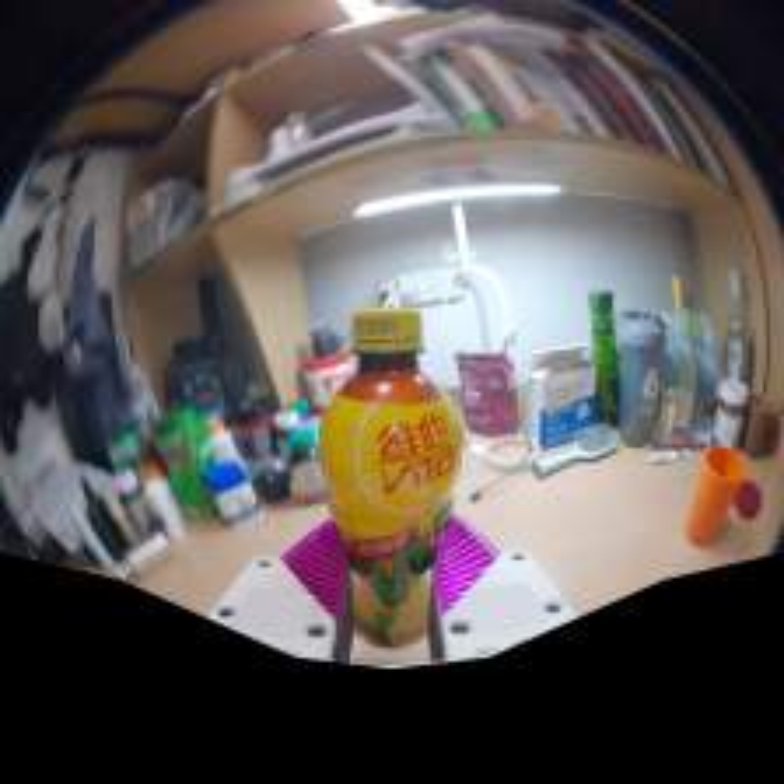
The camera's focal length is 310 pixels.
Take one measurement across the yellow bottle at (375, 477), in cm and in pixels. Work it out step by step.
True span ≈ 4.0 cm
Edge pixels: (330, 477), (456, 477)
Apparent span = 456 - 330 = 126 px
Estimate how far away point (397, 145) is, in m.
0.27
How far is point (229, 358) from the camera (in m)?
0.60
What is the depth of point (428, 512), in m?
0.10
